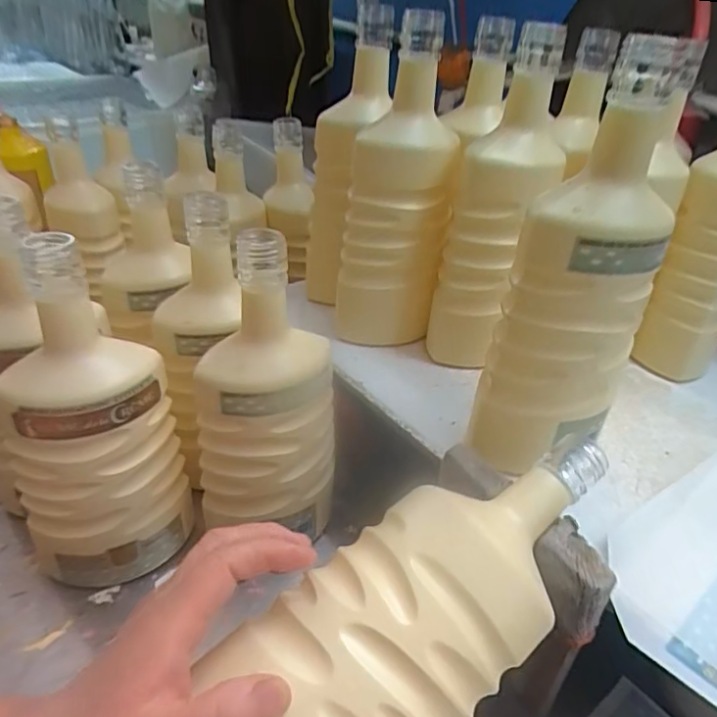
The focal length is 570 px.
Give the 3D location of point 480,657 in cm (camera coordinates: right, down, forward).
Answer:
(5.7, 14.1, 26.4)

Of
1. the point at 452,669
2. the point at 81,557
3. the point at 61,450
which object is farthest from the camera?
the point at 81,557

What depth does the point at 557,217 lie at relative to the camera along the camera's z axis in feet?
0.969

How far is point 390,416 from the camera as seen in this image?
16.84 inches

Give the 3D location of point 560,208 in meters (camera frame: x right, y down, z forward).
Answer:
(0.106, -0.079, 0.299)

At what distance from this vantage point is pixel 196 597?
255 millimetres

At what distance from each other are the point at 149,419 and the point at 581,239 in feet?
0.947

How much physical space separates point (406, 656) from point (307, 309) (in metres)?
0.367

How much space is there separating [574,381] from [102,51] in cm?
105.7

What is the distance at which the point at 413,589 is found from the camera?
26.6cm

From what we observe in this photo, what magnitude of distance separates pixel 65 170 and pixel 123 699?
19.81 inches

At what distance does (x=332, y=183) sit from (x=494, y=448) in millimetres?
265

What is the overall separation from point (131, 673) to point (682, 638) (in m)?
0.263

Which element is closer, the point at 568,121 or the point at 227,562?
the point at 227,562

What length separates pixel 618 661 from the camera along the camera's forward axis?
0.383 meters

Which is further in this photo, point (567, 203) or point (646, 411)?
point (646, 411)

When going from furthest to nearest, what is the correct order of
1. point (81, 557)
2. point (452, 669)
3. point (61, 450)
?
1. point (81, 557)
2. point (61, 450)
3. point (452, 669)

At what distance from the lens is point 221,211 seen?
1.307 ft

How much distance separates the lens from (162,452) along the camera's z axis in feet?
1.351

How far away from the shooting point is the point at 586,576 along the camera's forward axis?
28.1cm

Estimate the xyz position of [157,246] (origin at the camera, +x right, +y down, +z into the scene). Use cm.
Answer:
(-16.1, -9.0, 46.3)

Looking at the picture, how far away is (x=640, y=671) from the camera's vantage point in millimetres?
377

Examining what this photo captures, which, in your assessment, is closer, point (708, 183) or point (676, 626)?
point (676, 626)
